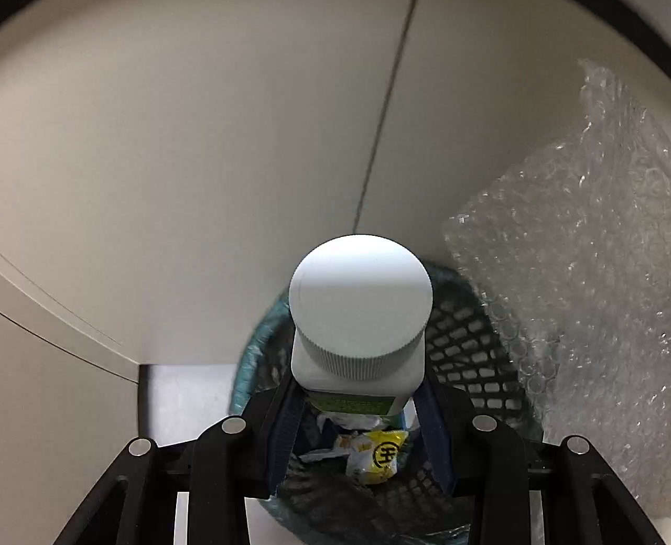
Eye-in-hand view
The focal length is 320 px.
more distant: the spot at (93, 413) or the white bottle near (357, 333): spot at (93, 413)
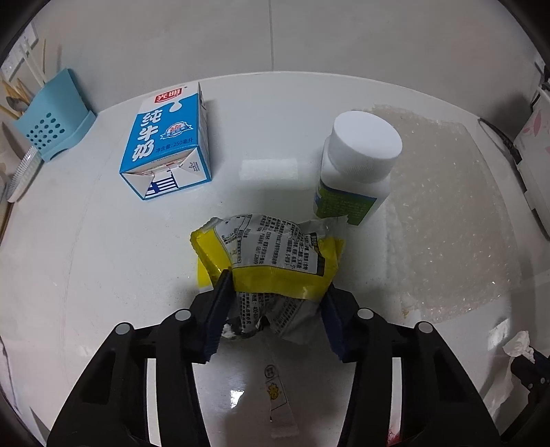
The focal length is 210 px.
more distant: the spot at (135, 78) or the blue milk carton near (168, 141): spot at (135, 78)
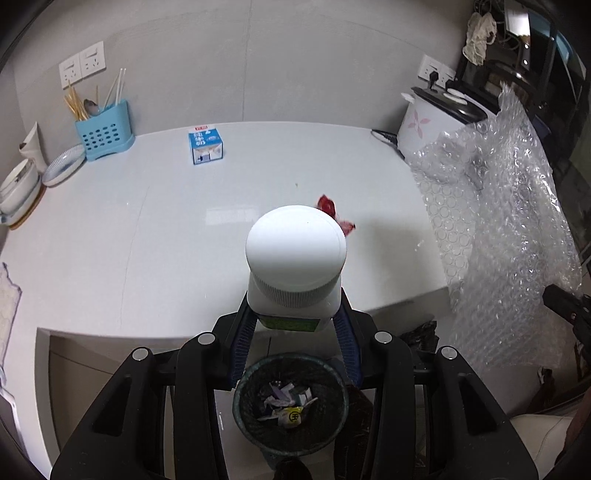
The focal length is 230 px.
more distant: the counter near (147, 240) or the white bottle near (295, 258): counter
